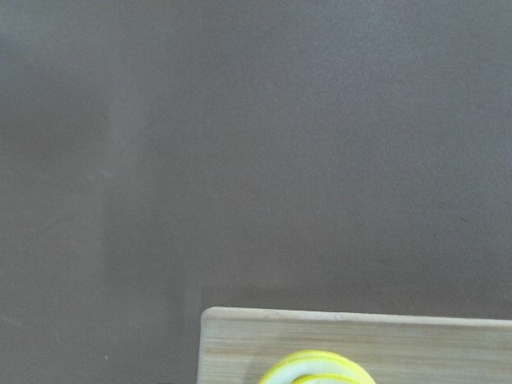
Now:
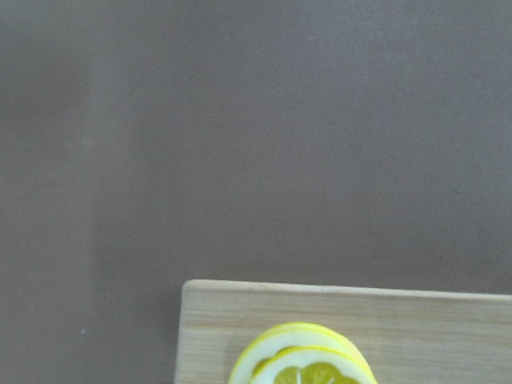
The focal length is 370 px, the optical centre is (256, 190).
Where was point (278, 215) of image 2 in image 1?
[290, 243]
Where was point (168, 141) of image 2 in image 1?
[184, 172]
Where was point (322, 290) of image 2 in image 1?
[334, 317]
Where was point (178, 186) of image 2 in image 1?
[195, 216]
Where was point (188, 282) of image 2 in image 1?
[207, 311]
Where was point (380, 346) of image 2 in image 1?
[392, 372]
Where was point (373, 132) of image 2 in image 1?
[381, 162]
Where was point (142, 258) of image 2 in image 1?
[161, 285]
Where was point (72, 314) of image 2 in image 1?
[96, 340]
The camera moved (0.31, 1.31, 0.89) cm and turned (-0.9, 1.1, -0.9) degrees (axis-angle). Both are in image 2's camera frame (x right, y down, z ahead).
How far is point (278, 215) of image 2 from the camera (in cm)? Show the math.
Match in image 1: (290, 243)
Lens distortion: small
With the camera's turn undone = (290, 243) rotated by (0.9, -1.1, 0.9) degrees = (282, 237)
Disparity in y = 237 - 215 = 22 px
Pixels from centre = 237 - 190 = 47 px
Depth = (focal length * move down - pixels from centre * move ahead) / disparity = (370 * 1.31 - 47 * 0.89) / 22 = (484.7 - 41.83) / 22 = 442.87 / 22 = 20.1 cm
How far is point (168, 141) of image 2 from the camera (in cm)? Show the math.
Match in image 1: (184, 172)
Lens distortion: small
With the camera's turn undone = (184, 172) rotated by (0.9, -1.1, 0.9) degrees = (177, 165)
Disparity in y = 165 - 141 = 24 px
Pixels from centre = 165 - 190 = -25 px
Depth = (focal length * move down - pixels from centre * move ahead) / disparity = (370 * 1.31 - (-25) * 0.89) / 24 = (484.7 - (-22.25)) / 24 = 506.95 / 24 = 21.1 cm
